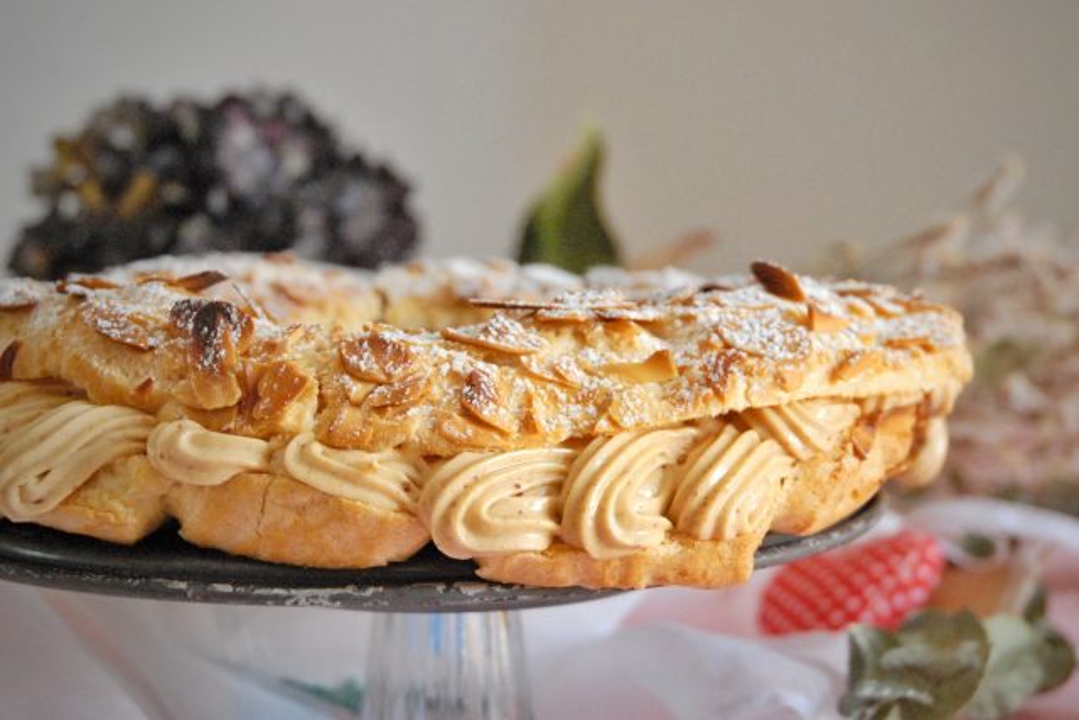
Along the optical axis, what's the offset from the piped cream swirl @ (x=496, y=501) to the red polka dot fabric @ (x=853, y=585)? -> Looks like 6.2in.
how far is the red polka dot fabric @ (x=853, y=585) from the piped cream swirl @ (x=496, y=501) in real life -> approx 7.5in
Is the gap between the camera and the dark dried hydrangea smaller than 14in? Reply YES or NO. -> NO
I'd like the distance from the camera to the point at (x=872, y=9). -> The camera is 31.2in from the point at (x=872, y=9).
